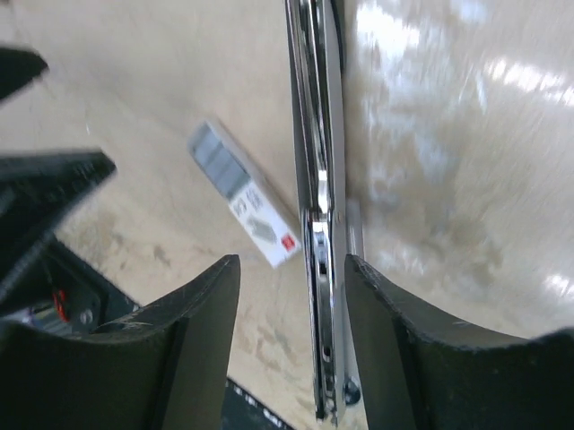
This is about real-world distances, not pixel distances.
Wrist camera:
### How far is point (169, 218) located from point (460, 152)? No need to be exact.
Around 23 centimetres, point to point.

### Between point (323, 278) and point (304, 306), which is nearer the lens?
It's point (323, 278).

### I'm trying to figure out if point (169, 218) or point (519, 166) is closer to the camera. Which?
Point (519, 166) is closest.

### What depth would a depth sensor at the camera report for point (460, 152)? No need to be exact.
Close to 18 centimetres.

